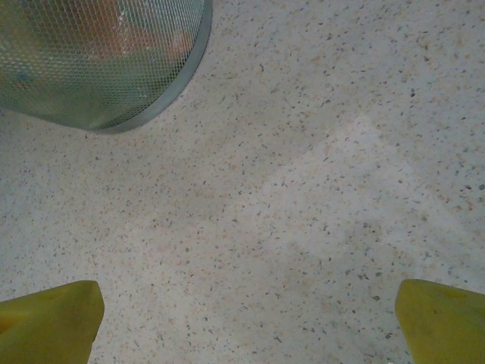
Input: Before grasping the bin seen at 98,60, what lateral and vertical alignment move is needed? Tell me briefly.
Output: Roughly 0.107 metres to the left and 0.058 metres up.
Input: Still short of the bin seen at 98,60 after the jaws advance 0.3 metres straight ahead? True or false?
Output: False.
